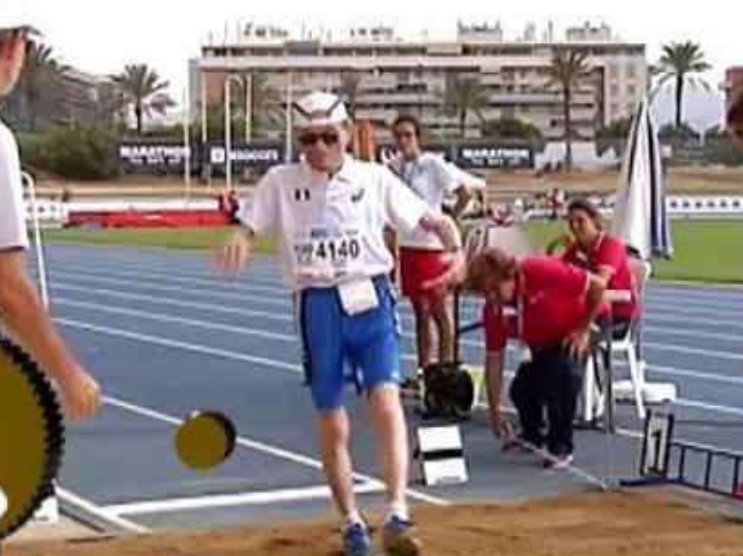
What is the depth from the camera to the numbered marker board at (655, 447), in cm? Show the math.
Edges: (661, 406), (651, 478)
Physical size across the line of sight ≈ 34.4 cm
Apparent size = √((661 − 651)² + (478 − 406)²) = 73 px
Focal length ≈ 1970 px
Distance = focal length × physical size / apparent size = 1970 × 34.4 / 73 = 928.3 cm
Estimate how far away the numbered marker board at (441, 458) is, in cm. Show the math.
Edges: (440, 424), (440, 486)
Physical size across the line of sight ≈ 29.1 cm
Apparent size = 486 − 424 = 62 px
Distance = focal length × physical size / apparent size = 1970 × 29.1 / 62 = 924.6 cm
